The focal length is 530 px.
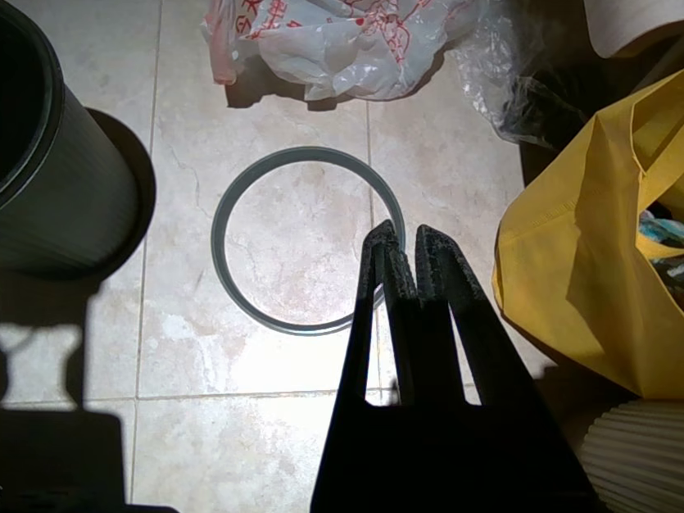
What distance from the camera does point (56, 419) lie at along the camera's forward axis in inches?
27.20

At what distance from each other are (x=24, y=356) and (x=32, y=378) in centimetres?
3.2

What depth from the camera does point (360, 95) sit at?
2.666 ft

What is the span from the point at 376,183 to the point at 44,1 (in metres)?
0.612

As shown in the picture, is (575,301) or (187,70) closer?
(575,301)

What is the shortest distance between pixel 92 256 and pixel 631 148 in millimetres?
627

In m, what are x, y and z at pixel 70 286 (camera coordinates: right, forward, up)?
(-0.371, 0.737, -0.041)

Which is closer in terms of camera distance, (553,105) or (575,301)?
(575,301)

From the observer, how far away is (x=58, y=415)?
2.271 feet

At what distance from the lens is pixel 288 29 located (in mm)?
662

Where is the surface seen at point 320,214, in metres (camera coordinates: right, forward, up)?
(-0.030, 0.763, 0.061)

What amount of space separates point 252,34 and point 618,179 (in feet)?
1.480

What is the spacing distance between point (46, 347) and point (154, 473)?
0.732ft

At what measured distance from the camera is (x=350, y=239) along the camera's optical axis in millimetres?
753

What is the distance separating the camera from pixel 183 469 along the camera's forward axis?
0.670m

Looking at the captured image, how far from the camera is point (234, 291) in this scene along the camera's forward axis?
0.729 metres

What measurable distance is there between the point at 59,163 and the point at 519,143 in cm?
63.6

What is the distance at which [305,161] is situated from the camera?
2.581 ft

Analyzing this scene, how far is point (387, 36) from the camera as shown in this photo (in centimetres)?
75.1

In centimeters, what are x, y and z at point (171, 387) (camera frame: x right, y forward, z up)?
(-22.2, 69.8, -17.0)
